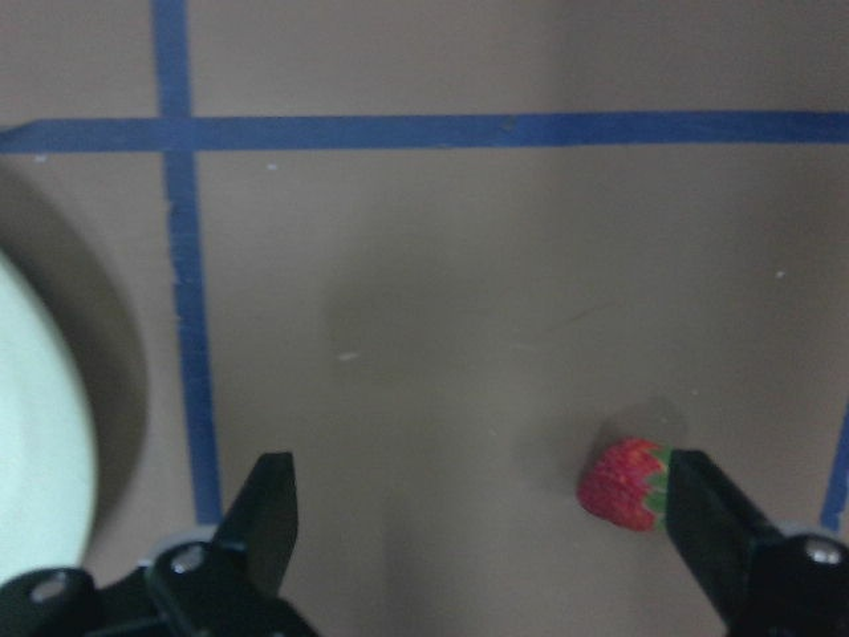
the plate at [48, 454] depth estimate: 7.6 inches
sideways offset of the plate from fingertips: 5.2 inches left
